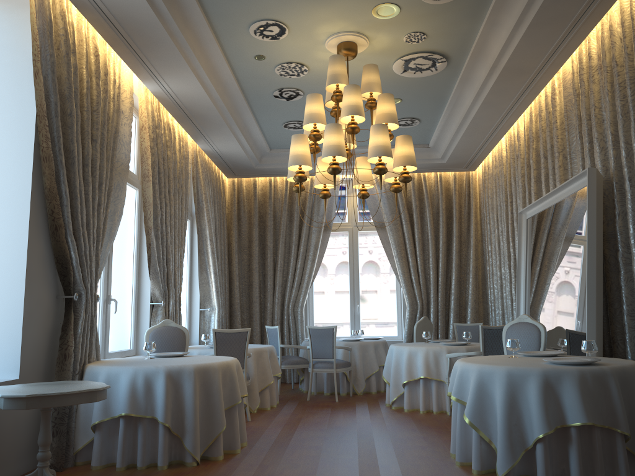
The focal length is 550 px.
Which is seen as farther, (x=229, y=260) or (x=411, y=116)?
(x=229, y=260)

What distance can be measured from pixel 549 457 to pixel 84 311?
4.04 metres

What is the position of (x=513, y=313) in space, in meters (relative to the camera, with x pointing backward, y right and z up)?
(-8.61, 3.07, -1.19)

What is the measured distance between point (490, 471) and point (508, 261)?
5240mm

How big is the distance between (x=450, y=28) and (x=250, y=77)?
259 cm

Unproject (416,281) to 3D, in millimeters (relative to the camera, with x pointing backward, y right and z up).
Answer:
(-10526, 1893, -825)

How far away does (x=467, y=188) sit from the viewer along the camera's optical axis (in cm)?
1096

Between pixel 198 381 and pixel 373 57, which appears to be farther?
pixel 373 57

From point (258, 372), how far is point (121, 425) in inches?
119

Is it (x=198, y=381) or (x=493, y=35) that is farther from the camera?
(x=493, y=35)

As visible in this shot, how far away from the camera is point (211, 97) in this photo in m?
7.20

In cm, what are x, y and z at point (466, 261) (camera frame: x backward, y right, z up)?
(-1084, 293, -47)

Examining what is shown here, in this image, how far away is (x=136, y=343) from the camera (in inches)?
285

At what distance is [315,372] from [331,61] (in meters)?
4.97

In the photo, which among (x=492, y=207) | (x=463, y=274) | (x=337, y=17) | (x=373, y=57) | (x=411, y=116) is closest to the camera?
(x=337, y=17)

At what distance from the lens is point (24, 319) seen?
4499 millimetres

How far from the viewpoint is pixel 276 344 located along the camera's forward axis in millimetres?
9080

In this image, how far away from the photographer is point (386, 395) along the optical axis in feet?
25.2

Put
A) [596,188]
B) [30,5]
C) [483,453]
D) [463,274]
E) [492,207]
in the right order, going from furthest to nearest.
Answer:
1. [463,274]
2. [492,207]
3. [596,188]
4. [30,5]
5. [483,453]

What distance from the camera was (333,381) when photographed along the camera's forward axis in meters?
8.97

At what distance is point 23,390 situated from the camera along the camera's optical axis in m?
3.70

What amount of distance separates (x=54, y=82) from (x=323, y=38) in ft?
9.41

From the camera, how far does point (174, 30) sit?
555cm
